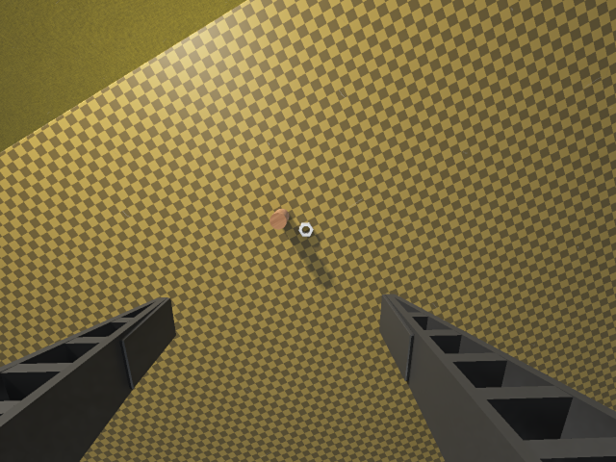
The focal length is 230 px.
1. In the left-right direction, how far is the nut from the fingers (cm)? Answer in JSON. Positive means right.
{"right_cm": 2.0}
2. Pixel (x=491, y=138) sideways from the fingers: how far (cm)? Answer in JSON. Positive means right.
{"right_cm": 28.6}
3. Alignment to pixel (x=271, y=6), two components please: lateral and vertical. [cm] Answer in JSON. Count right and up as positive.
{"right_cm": -2.7, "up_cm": 27.2}
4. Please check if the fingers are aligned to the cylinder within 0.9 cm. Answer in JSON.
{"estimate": false}
